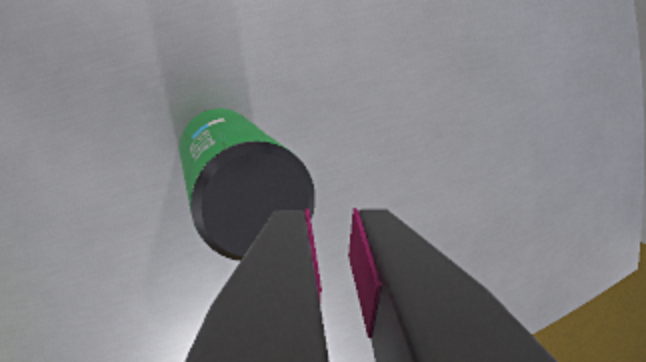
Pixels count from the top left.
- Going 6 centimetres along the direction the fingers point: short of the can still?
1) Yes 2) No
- 1)
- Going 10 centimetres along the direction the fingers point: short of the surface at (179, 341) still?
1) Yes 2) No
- 1)
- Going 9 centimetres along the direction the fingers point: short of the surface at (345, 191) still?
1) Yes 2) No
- 1)
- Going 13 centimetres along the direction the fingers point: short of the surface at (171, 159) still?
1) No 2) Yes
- 2)
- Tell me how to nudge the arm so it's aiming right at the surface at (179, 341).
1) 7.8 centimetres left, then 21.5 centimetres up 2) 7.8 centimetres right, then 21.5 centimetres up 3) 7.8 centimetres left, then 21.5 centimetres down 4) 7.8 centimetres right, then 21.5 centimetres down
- 3)
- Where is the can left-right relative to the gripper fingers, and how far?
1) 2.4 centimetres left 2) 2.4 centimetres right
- 1)
